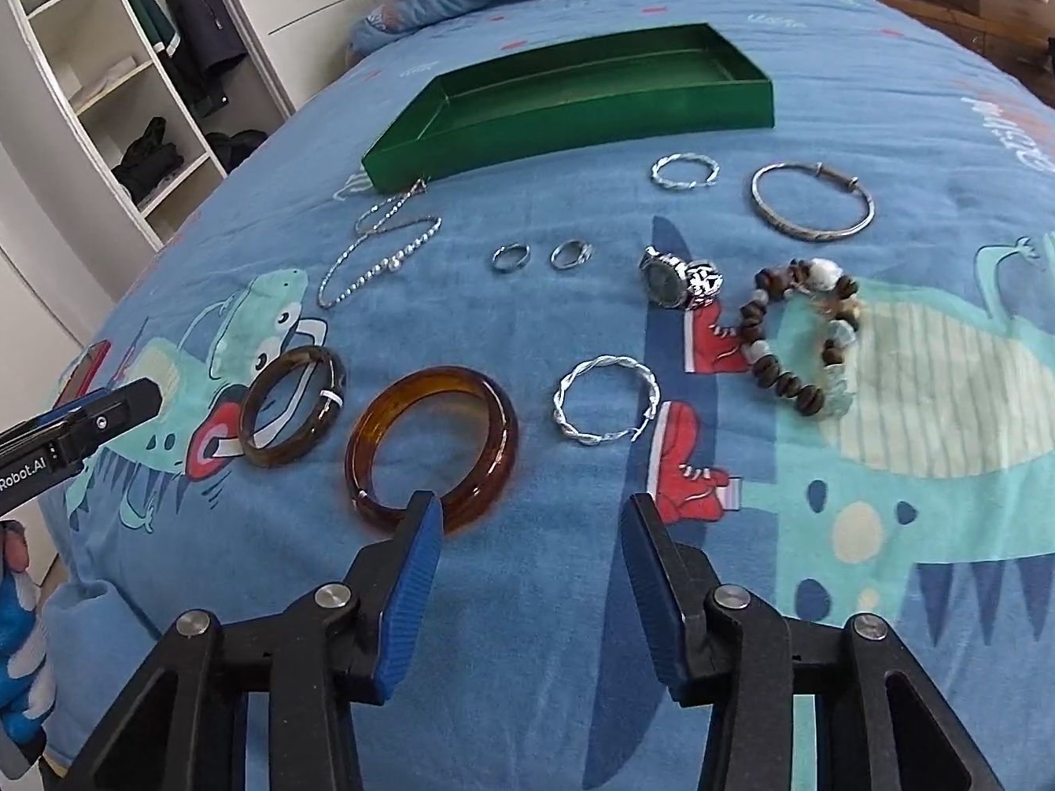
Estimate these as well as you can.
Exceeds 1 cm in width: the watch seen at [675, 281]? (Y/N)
Y
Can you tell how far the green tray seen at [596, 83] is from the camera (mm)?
Looks like 388 mm.
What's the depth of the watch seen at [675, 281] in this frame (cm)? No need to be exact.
Roughly 19 cm.
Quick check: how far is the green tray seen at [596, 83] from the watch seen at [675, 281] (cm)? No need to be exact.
Roughly 30 cm in a straight line.
